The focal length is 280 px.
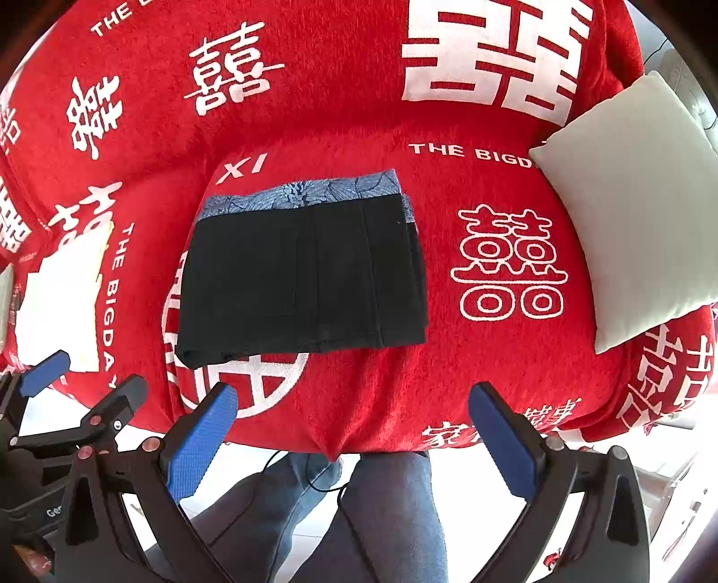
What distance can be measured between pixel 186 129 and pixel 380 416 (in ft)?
1.910

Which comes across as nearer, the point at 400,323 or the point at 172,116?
the point at 400,323

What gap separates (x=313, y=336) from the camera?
0.877ft

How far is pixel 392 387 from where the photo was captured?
32.0 centimetres

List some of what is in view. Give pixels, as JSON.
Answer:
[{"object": "pale cushion", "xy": [628, 202]}]

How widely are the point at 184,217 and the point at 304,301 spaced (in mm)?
358

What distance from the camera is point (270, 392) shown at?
13.15 inches

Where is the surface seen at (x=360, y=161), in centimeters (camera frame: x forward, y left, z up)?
(40.1, -1.0, 23.7)

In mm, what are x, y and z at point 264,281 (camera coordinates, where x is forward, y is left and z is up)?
(286, 97, 29)

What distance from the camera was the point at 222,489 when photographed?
0.832 meters

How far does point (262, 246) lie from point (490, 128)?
1.471 ft

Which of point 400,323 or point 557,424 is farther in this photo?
point 557,424

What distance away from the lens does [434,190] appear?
374mm

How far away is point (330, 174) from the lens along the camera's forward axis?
399mm

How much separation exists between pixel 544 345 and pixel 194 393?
1.685 feet

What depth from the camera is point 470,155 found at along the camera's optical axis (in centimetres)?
39.1

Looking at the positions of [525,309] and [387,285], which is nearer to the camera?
[387,285]

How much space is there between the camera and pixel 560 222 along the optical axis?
0.348 meters
